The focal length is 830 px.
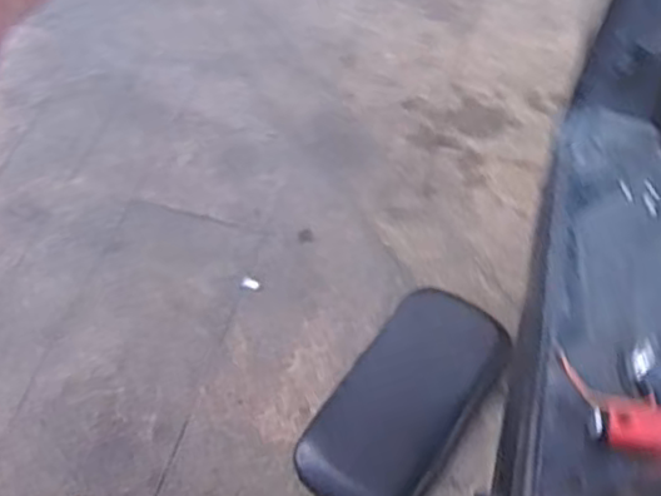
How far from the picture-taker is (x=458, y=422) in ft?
3.297

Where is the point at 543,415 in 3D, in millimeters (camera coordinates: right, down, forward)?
(178, 139, 691)

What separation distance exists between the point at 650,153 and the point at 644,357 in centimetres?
26.4

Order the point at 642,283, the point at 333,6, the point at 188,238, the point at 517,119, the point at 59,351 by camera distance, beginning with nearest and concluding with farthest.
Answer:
the point at 642,283 → the point at 59,351 → the point at 188,238 → the point at 517,119 → the point at 333,6

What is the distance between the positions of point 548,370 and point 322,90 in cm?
73.1

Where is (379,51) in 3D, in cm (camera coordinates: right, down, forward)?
(8.3, -32.7, 138.6)

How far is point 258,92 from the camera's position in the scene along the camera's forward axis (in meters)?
1.320

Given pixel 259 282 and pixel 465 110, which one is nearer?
pixel 259 282

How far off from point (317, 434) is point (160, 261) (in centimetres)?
32.2

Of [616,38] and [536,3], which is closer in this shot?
[616,38]

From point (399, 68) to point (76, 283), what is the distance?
2.047 ft

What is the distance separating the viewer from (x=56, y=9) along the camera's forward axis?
1.355 metres

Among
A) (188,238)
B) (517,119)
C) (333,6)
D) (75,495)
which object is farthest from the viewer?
(333,6)

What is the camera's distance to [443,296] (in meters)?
1.080

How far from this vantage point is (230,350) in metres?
1.060

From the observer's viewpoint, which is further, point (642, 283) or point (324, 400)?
point (324, 400)

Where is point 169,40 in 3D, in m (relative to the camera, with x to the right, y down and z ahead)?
(-0.263, -0.339, 1.362)

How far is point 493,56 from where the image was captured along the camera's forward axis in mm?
1385

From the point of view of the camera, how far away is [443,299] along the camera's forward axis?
1078mm

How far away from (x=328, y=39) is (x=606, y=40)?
24.85 inches

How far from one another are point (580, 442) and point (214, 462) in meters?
0.467

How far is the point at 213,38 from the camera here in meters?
1.375

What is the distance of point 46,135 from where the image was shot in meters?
1.233
